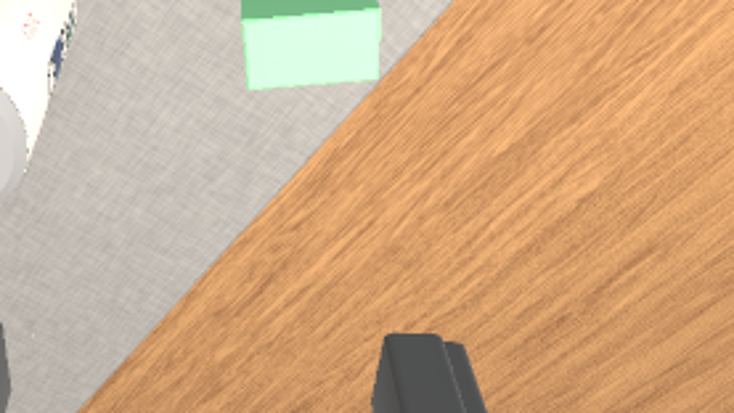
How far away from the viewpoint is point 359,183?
1504mm

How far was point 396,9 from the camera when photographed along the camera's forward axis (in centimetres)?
39.6

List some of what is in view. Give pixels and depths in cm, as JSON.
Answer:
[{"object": "block", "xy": [311, 27], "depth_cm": 34.4}]

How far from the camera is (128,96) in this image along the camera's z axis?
40.2 centimetres

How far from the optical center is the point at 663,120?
1507mm

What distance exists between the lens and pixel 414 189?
5.004ft

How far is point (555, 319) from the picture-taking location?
68.83 inches

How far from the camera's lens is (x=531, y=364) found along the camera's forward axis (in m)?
1.82
